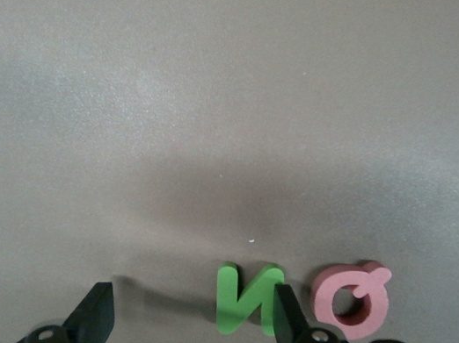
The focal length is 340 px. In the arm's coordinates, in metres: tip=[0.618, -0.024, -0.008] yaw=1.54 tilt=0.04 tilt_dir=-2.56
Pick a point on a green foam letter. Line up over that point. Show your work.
Green foam letter: at (246, 297)
Going straight down, the gripper lands at: (192, 308)
Gap right in the picture ≈ 0.026 m
Gap up in the picture ≈ 0.009 m
Picture right, in the arm's axes = (cos(yaw), sin(yaw)) = (cos(1.54), sin(1.54)) = (0.031, 1.000)
Picture up, in the arm's axes = (-sin(yaw), cos(yaw)) = (-1.000, 0.031)
Move = gap right · picture right + gap up · picture up = 0.026 · (0.031, 1.000) + 0.009 · (-1.000, 0.031) = (-0.008, 0.026) m
Target = tip + move = (0.618, -0.024) + (-0.008, 0.026) = (0.610, 0.002) m
Distance to move = √((-0.008)² + 0.026²) = 0.027 m
Lined up already (within 0.02 m)? 0.027 ≥ 0.02, so no
